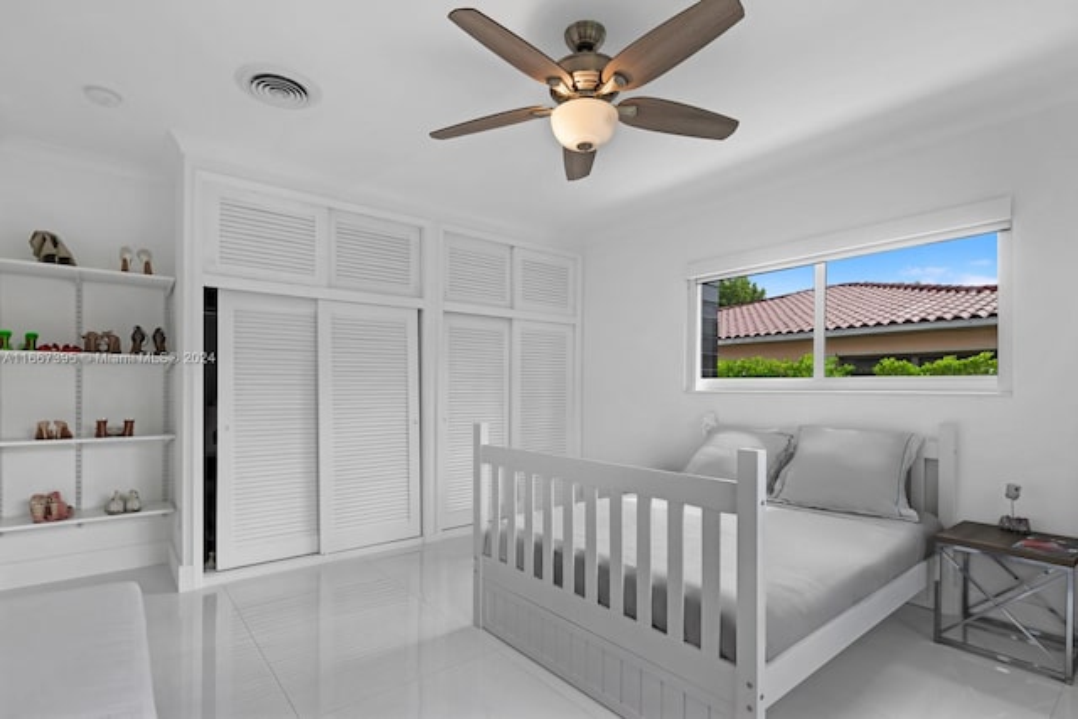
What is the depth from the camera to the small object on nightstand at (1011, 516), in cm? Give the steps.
Edges: (1013, 483), (1013, 532)
Physical span across the view ≈ 20.5 cm
Span in the image = 532 - 483 = 49 px
Focal length ≈ 560 px
Depth = focal length * physical span / span in the image = 560 * 20.5 / 49 = 234.3 cm
